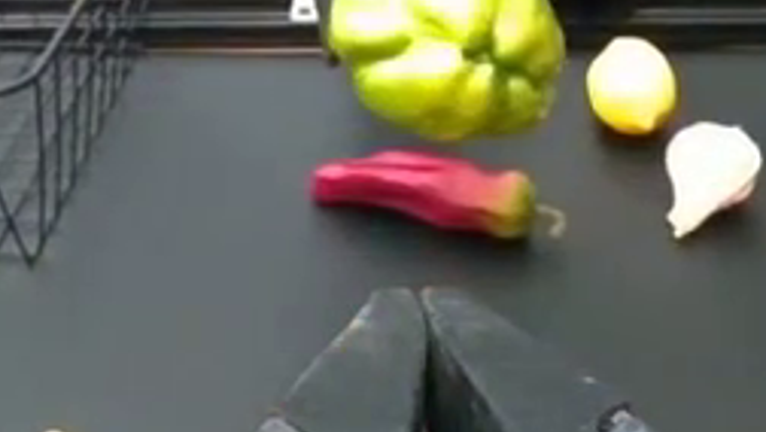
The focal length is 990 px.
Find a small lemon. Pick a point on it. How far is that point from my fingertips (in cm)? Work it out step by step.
Where the fingertips would meet: pixel (421, 352), depth ≈ 11.0 cm
Small lemon: pixel (630, 77), depth ≈ 58.9 cm
Ahead = object depth - fingertip depth = 58.9 - 11.0 = 47.9 cm
Right of the fingertips ≈ 17.0 cm
Down from the fingertips ≈ -8.0 cm
Total distance = √(ahead² + right² + down²) = √(47.9² + 17.0² + (-8.0)²) = 51.5 cm
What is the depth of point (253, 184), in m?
0.581
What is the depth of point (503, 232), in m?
0.517
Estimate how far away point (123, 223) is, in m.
0.556
